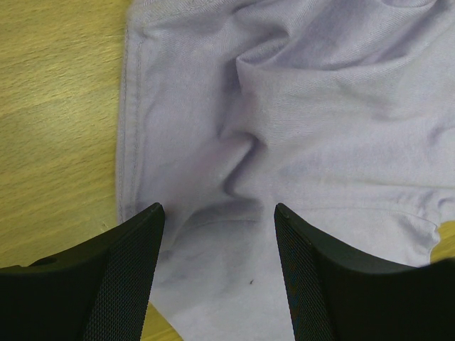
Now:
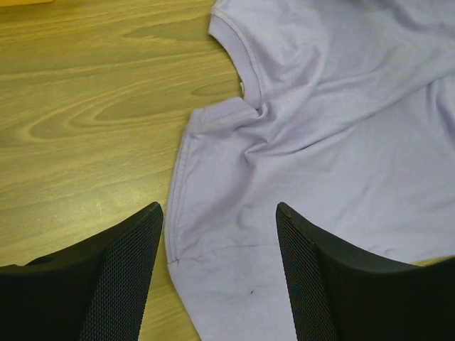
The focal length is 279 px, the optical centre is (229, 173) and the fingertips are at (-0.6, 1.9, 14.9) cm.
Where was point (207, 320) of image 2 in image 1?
[191, 316]
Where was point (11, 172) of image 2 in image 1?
out of view
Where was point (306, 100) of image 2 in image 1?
out of view
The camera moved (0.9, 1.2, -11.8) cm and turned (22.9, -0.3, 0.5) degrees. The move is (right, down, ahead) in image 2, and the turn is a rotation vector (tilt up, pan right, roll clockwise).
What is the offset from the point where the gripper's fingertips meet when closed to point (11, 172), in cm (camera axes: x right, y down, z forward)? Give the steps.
Same point in image 1: out of view, so can't triangulate
Depth ≈ 24.0 cm
Right of the camera ≈ -19.0 cm
Down from the camera ≈ -0.1 cm
From the fingertips = (right, down, depth) − fingertips = (-19.0, -0.1, 24.0) − (-0.6, 1.9, 14.9) = (-18.4, -2.0, 9.1) cm
Is that point where the fingertips would close? no
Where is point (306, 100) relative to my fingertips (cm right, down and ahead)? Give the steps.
Same point in image 1: out of view, so can't triangulate
Depth ≈ 30.8 cm
Right of the camera = (x − centre x) × depth ÷ focal length = (306 − 229) × 30.8 ÷ 279 = 8.5 cm
Down from the camera = (y − centre y) × depth ÷ focal length = (100 − 173) × 30.8 ÷ 279 = -8.1 cm
From the fingertips = (right, down, depth) − fingertips = (8.5, -8.1, 30.8) − (-0.6, 1.9, 14.9) = (9.1, -10.0, 15.9) cm
Is that point where the fingertips would close? no
